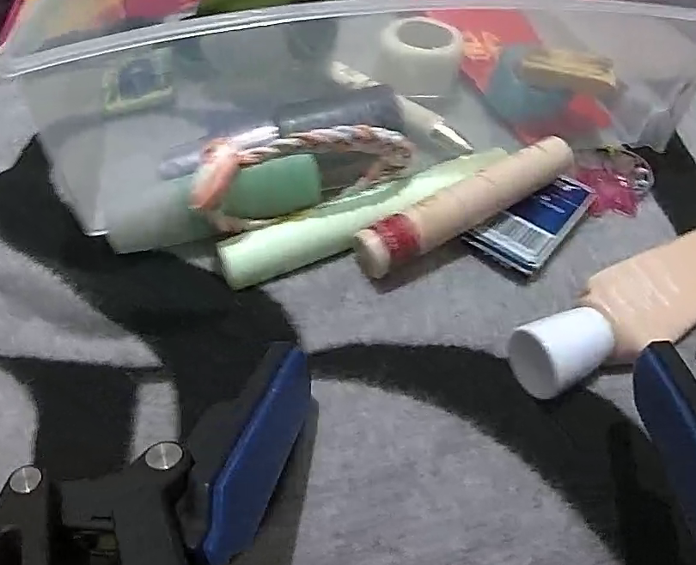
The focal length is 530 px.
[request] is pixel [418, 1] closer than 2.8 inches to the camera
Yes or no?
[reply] no
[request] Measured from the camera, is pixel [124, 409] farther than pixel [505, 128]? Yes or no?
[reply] no
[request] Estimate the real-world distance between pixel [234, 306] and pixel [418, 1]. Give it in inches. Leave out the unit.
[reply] 4.0
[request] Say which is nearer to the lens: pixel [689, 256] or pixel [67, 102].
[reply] pixel [67, 102]
